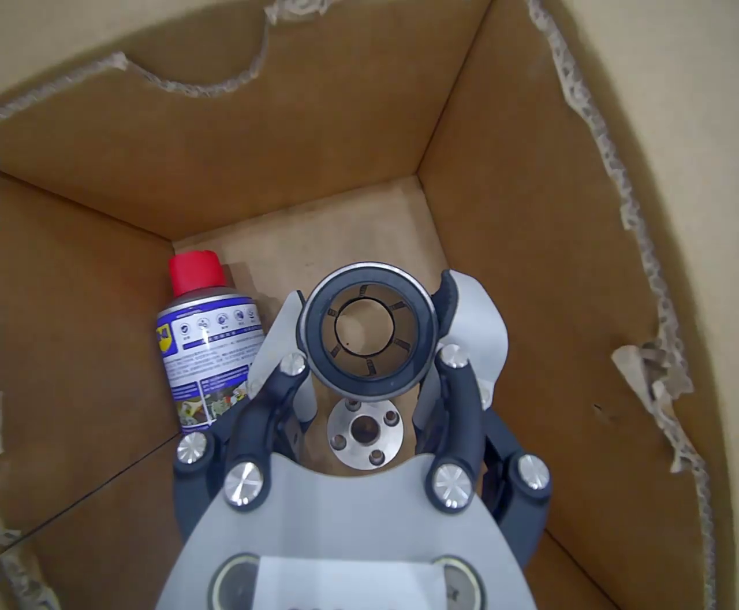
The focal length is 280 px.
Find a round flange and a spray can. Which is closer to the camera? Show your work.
Round flange: at (364, 434), depth ≈ 20.0 cm
Spray can: at (208, 347), depth ≈ 16.1 cm
Comparison: 16.1 < 20.0
Answer: spray can
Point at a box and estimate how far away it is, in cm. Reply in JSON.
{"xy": [519, 231], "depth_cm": 13.0}
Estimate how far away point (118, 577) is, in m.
0.106
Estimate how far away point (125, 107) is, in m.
0.102
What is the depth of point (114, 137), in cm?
11.4
